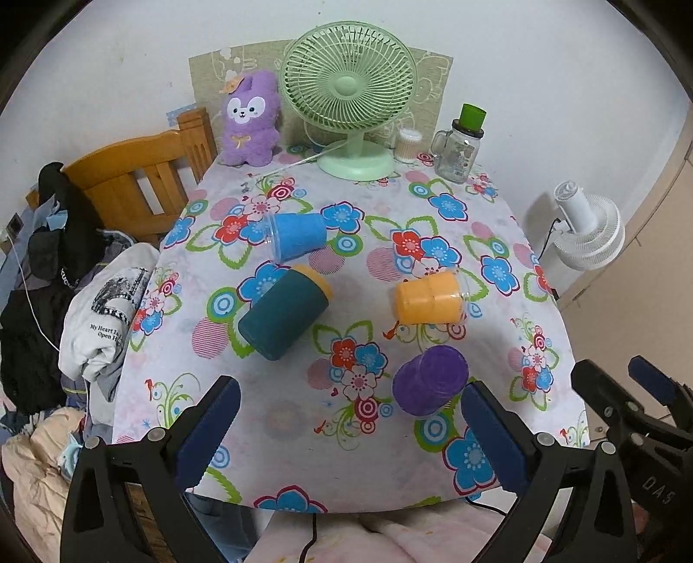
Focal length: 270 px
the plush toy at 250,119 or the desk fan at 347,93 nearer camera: the desk fan
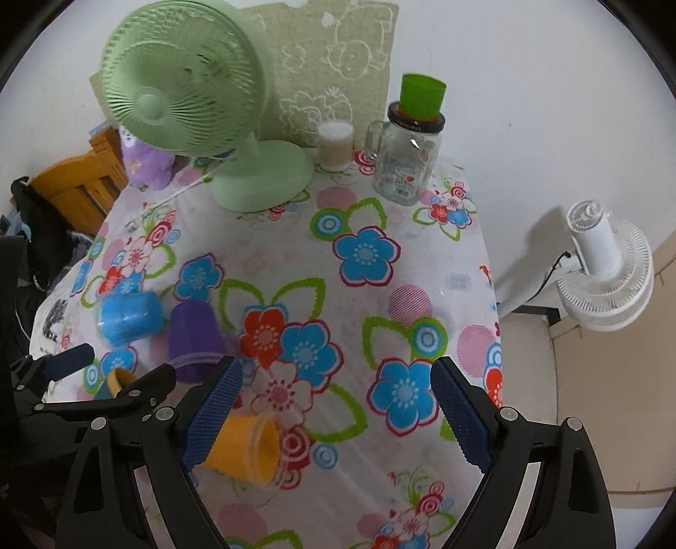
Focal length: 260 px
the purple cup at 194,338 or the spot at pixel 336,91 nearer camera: the purple cup at 194,338
